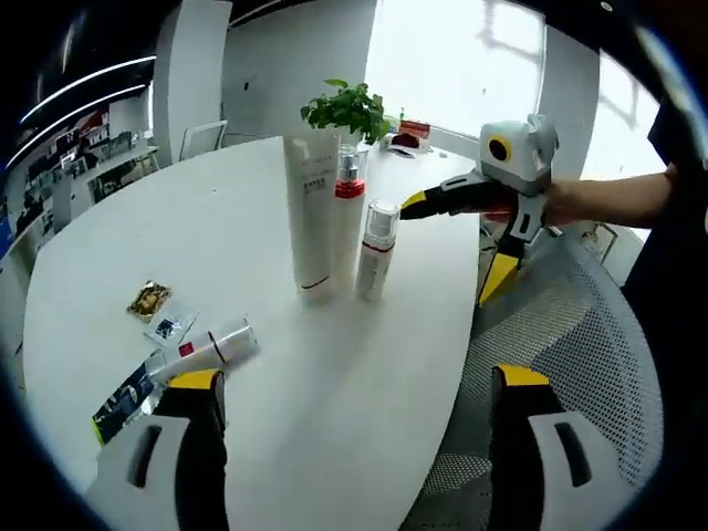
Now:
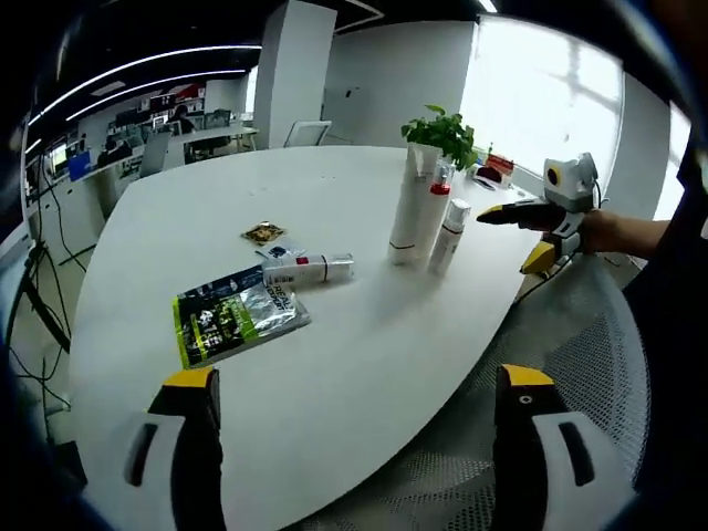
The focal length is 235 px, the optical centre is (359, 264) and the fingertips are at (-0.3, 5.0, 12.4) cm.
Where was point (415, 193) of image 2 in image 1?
[310, 207]
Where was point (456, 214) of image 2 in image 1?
[380, 222]
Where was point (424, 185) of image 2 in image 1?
[323, 190]
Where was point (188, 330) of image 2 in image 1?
out of view
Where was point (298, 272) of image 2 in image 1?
[186, 367]
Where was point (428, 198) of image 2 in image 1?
[335, 203]
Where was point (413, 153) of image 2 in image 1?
[296, 152]
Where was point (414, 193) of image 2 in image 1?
[308, 208]
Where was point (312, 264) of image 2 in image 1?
[198, 351]
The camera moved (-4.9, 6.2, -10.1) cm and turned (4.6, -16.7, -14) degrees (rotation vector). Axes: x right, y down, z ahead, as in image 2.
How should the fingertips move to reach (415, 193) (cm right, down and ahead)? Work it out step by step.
Match in image 1: (310, 207)
Lens distortion: too large to triangulate
Depth by eye: about 30.1 cm
Right of the camera: about 7.6 cm
Down from the camera: about -9.7 cm
From the fingertips = (right, down, depth) - fingertips = (7.6, -9.7, 30.1) - (-0.3, 5.0, 12.4) = (7.9, -14.7, 17.7) cm
Between the fingers? no
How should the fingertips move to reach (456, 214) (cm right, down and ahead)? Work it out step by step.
Match in image 1: (380, 222)
Lens distortion: too large to triangulate
Depth by eye: about 30.4 cm
Right of the camera: about 13.6 cm
Down from the camera: about -7.1 cm
From the fingertips = (right, down, depth) - fingertips = (13.6, -7.1, 30.4) - (-0.3, 5.0, 12.4) = (13.9, -12.1, 18.0) cm
Between the fingers? no
